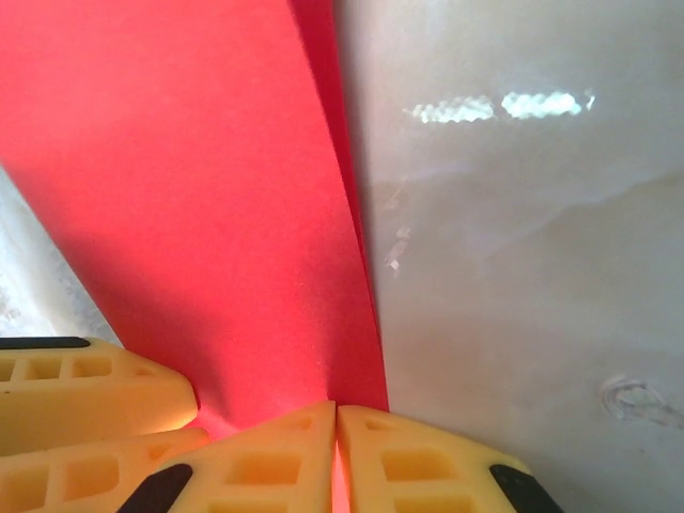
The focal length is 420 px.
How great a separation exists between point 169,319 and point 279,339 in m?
0.038

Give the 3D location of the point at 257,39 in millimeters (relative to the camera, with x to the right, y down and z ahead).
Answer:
(-13, -33, 63)

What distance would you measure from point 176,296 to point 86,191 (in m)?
0.034

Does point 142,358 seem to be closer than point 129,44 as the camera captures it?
No

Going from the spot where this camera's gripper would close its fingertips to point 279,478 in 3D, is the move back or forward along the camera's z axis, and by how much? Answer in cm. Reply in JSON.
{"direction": "back", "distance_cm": 2.3}

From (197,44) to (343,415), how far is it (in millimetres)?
71

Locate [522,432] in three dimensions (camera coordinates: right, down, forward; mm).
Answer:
(29, 27, 66)

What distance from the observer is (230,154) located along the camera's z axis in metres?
0.076

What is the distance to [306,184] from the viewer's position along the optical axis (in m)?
0.070

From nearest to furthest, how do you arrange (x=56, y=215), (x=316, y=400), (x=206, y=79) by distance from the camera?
(x=206, y=79) < (x=316, y=400) < (x=56, y=215)

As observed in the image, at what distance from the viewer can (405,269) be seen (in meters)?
0.068

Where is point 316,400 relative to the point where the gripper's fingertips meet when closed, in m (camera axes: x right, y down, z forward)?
(-0.006, -0.005, 0.000)

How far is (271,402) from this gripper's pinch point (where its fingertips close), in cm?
2.0

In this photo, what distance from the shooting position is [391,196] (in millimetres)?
65

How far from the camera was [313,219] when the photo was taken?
7.3 centimetres

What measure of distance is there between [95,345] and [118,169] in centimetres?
6.1

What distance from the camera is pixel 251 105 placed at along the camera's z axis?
6.9 cm

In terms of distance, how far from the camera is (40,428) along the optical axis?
98 mm

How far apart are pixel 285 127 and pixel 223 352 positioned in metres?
0.061

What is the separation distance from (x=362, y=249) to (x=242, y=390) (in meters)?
0.059

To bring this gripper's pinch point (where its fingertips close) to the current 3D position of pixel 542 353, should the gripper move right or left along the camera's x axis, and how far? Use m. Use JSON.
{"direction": "right", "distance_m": 0.028}

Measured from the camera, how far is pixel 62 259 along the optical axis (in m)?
0.150

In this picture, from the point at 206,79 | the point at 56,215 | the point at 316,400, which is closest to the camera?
the point at 206,79

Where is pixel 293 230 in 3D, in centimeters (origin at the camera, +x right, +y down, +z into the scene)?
(-0.9, -0.6, 7.6)

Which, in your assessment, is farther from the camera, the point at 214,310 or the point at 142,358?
the point at 142,358

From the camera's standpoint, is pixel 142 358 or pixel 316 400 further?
pixel 142 358

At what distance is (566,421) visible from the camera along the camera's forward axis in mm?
61
